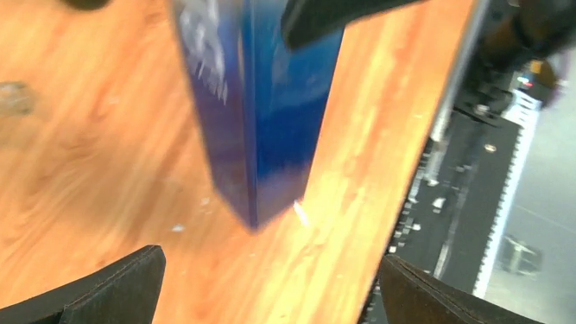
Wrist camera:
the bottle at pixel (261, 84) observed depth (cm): 17.0
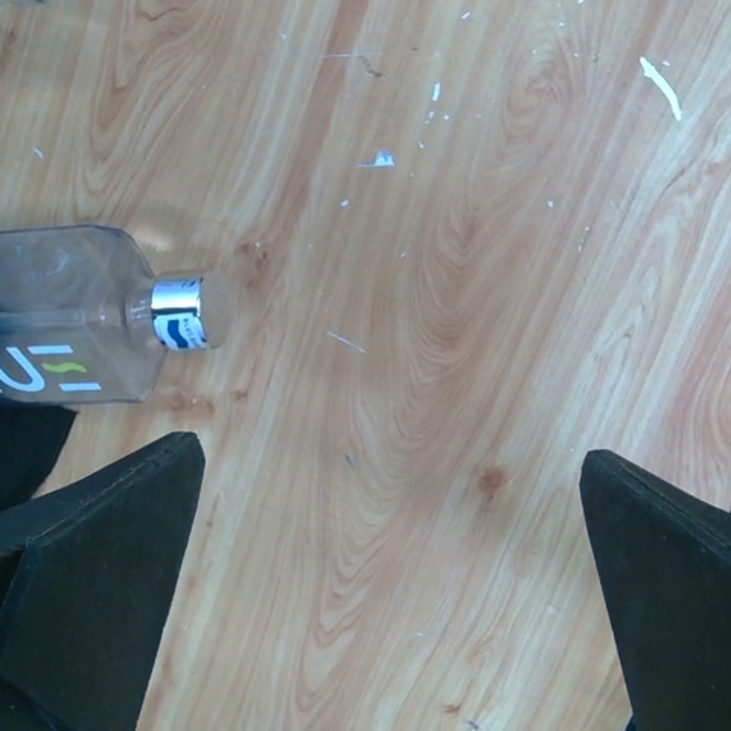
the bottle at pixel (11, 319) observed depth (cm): 25.7
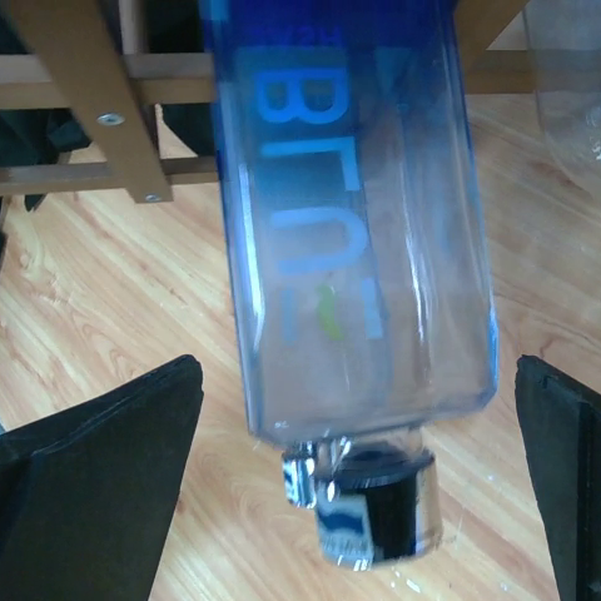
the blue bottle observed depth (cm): 12.4
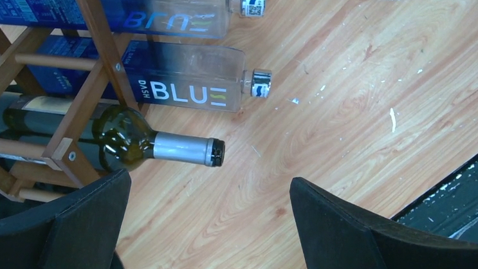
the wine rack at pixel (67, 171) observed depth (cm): 22.4
